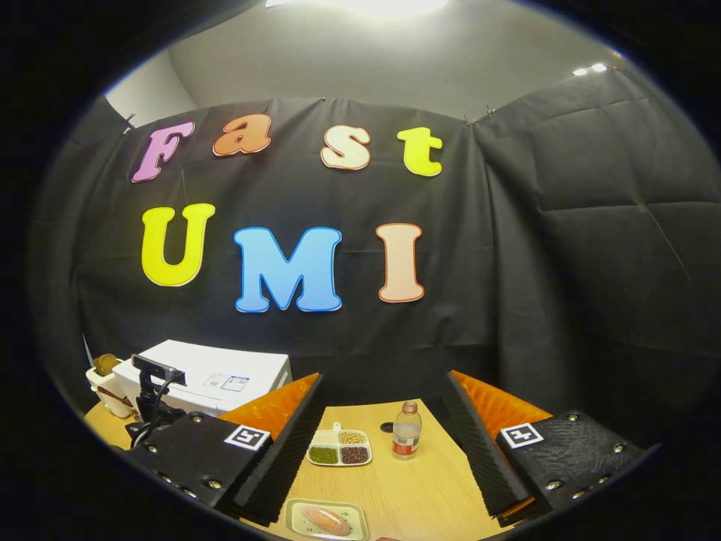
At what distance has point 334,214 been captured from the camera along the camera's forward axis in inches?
28.83

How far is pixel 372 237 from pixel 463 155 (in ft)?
1.804

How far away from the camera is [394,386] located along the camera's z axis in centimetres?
75.5

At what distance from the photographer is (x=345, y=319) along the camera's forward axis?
73.8cm

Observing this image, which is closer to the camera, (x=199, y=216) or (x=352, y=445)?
(x=352, y=445)

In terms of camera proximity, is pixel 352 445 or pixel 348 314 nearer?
pixel 352 445

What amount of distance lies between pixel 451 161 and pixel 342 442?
1.102 m

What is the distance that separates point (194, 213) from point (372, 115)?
764mm

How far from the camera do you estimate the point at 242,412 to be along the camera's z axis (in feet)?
0.282

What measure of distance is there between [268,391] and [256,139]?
2.785 feet

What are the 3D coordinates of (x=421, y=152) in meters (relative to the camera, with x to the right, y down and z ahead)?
(0.219, -0.510, 0.782)

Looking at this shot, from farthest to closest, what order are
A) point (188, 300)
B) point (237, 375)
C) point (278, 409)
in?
1. point (188, 300)
2. point (237, 375)
3. point (278, 409)

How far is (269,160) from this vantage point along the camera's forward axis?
0.682m

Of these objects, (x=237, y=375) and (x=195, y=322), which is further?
(x=195, y=322)

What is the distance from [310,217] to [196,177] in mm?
465

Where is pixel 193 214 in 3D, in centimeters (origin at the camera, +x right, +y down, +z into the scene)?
(-55.6, -20.9, 62.8)

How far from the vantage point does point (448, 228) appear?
0.786 meters

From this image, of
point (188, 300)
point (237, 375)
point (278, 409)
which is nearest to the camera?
point (278, 409)

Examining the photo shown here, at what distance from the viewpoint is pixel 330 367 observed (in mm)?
722

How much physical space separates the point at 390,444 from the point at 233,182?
97.3cm

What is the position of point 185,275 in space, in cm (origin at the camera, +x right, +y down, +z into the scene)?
(-57.4, 1.4, 62.5)

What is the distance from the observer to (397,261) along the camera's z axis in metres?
0.764

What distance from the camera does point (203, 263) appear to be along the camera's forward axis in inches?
25.41
